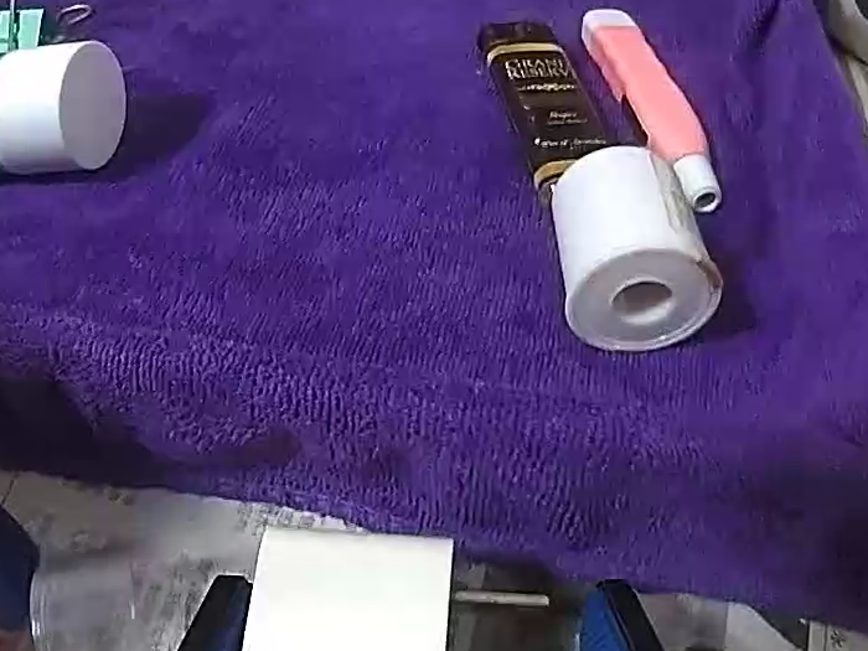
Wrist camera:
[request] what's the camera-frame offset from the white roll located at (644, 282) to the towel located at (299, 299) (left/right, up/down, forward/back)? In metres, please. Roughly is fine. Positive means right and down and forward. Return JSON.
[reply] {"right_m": -0.07, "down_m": 0.00, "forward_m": 0.02}
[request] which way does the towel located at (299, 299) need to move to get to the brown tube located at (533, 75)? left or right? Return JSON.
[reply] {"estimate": "right"}
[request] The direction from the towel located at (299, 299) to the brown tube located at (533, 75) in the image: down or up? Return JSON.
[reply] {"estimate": "up"}
